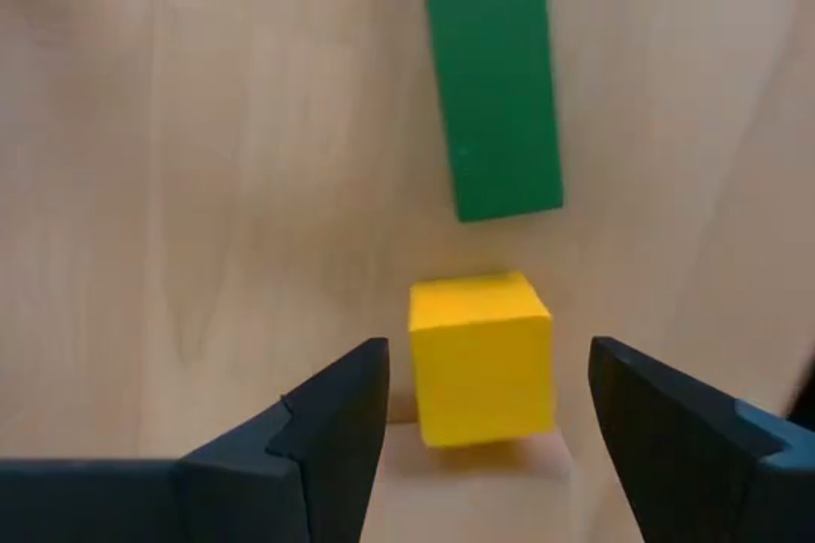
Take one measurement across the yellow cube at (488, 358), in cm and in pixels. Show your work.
Physical span: about 2.7 cm
Edge pixels: (413, 367), (551, 352)
Span in pixels = sqrt((551 - 413)^2 + (367 - 352)^2) = 139 px
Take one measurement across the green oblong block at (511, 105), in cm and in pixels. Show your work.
Physical span: about 2.3 cm
Edge pixels: (441, 112), (554, 101)
Span in pixels = sqrt((554 - 441)^2 + (112 - 101)^2) = 114 px
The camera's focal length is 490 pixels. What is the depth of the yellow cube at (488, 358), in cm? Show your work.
Depth = focal length * physical span / span in pixels = 490 * 2.7 / 139 = 9.5 cm
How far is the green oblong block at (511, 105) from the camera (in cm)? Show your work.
Depth = focal length * physical span / span in pixels = 490 * 2.3 / 114 = 9.9 cm
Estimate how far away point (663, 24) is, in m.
0.112
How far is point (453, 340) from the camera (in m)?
0.092
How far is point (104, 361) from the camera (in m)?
0.115
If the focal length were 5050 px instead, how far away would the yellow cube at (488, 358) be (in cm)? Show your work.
Depth = focal length * physical span / span in pixels = 5050 * 2.7 / 139 = 98.1 cm
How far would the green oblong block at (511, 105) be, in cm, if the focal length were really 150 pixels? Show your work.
Depth = focal length * physical span / span in pixels = 150 * 2.3 / 114 = 3.0 cm
